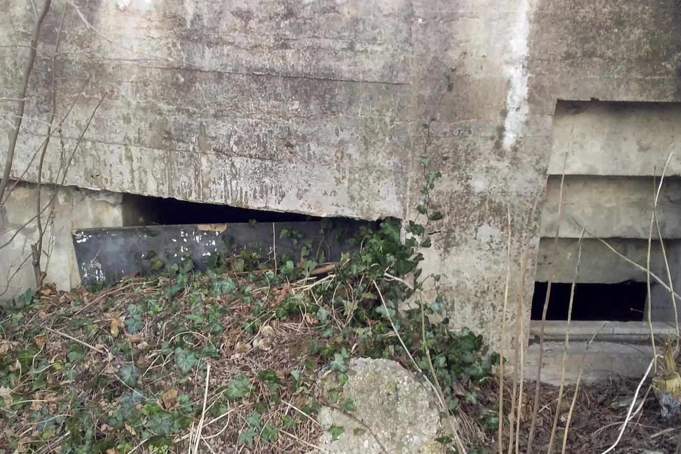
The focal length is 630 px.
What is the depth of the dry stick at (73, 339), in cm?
363.2
